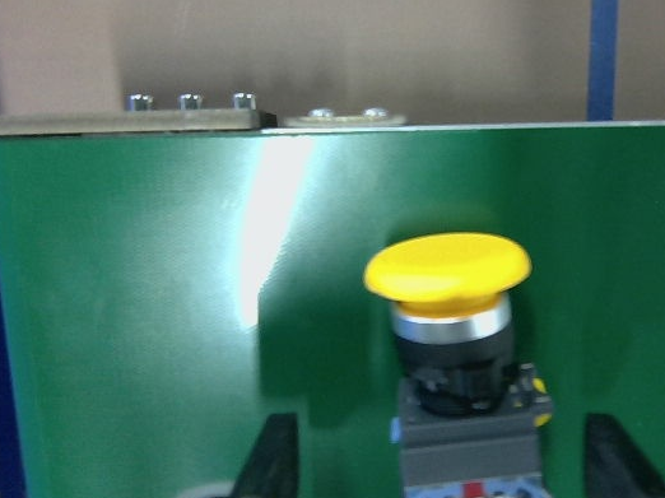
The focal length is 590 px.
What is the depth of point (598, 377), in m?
0.17
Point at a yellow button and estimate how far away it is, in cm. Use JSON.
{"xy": [454, 273], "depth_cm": 14.8}
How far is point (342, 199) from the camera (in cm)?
16.0
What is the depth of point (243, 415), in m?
0.17
